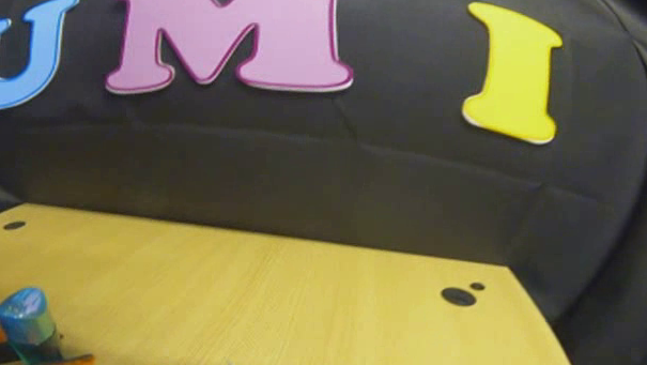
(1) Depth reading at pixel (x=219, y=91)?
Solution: 18.2 in
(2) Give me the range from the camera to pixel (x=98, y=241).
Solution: 17.2 in
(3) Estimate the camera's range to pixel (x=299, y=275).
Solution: 16.6 in
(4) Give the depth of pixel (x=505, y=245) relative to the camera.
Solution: 21.3 in
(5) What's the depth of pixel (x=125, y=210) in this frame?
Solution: 22.1 in
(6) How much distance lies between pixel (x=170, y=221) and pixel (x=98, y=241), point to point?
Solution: 6.1 in
